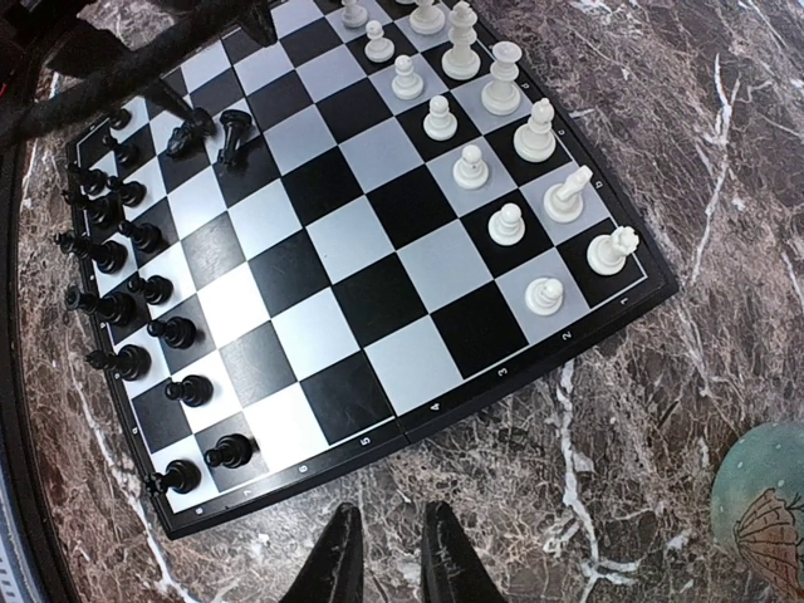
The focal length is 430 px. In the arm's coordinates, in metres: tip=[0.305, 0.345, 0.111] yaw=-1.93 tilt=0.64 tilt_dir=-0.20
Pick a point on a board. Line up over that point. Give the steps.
Board: pixel (347, 289)
Spot straight below the gripper: (419, 455)
Error right in the picture ≈ -0.030 m
Error up in the picture ≈ 0.074 m
Picture right, in the arm's axes = (cos(yaw), sin(yaw)) = (cos(-1.93), sin(-1.93)) = (-0.352, -0.936)
Picture up, in the arm's axes = (-sin(yaw), cos(yaw)) = (0.936, -0.352)
Move = error right · picture right + error up · picture up = -0.030 · (-0.352, -0.936) + 0.074 · (0.936, -0.352) = (0.080, 0.002) m
Target = tip + move = (0.305, 0.345) + (0.080, 0.002) = (0.385, 0.347) m
Distance to move = √(0.080² + 0.002²) = 0.080 m
Lined up already (within 0.02 m)? 0.080 ≥ 0.02, so no
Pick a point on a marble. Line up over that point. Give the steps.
Marble: pixel (575, 483)
Spot straight below the gripper: (419, 455)
Error right in the picture ≈ 0.074 m
Error up in the picture ≈ -0.017 m
Picture right, in the arm's axes = (cos(yaw), sin(yaw)) = (cos(-1.93), sin(-1.93)) = (-0.352, -0.936)
Picture up, in the arm's axes = (-sin(yaw), cos(yaw)) = (0.936, -0.352)
Move = error right · picture right + error up · picture up = 0.074 · (-0.352, -0.936) + (-0.017) · (0.936, -0.352) = (-0.042, -0.063) m
Target = tip + move = (0.305, 0.345) + (-0.042, -0.063) = (0.263, 0.282) m
Distance to move = √((-0.042)² + (-0.063)²) = 0.076 m
Lined up already (within 0.02 m)? 0.076 ≥ 0.02, so no
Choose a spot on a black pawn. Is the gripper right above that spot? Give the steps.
Black pawn: pixel (233, 451)
Spot straight below the gripper: (419, 455)
Error right in the picture ≈ -0.082 m
Error up in the picture ≈ 0.001 m
Picture right, in the arm's axes = (cos(yaw), sin(yaw)) = (cos(-1.93), sin(-1.93)) = (-0.352, -0.936)
Picture up, in the arm's axes = (-sin(yaw), cos(yaw)) = (0.936, -0.352)
Move = error right · picture right + error up · picture up = -0.082 · (-0.352, -0.936) + 0.001 · (0.936, -0.352) = (0.030, 0.076) m
Target = tip + move = (0.305, 0.345) + (0.030, 0.076) = (0.335, 0.421) m
Distance to move = √(0.030² + 0.076²) = 0.082 m
Lined up (within 0.02 m)? 0.082 ≥ 0.02, so no
